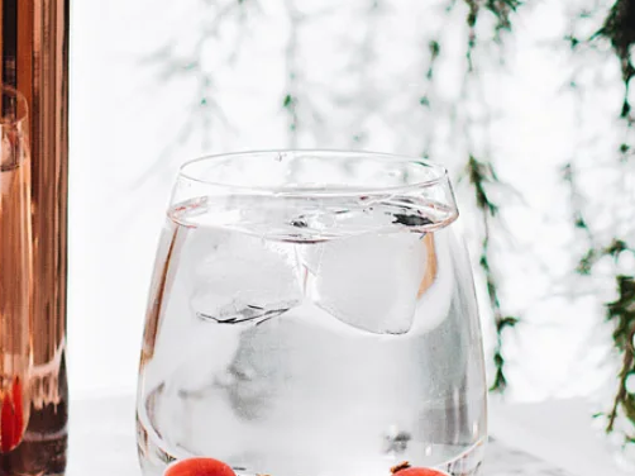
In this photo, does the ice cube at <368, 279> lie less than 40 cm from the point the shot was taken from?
Nope.
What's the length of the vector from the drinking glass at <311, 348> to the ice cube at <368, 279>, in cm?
2.5 cm.
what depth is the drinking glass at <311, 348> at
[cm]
70.5 cm.
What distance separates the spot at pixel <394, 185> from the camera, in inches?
29.4 in.
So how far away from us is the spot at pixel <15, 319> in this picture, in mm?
769 mm.
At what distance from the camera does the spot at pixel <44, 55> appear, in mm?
771 mm.
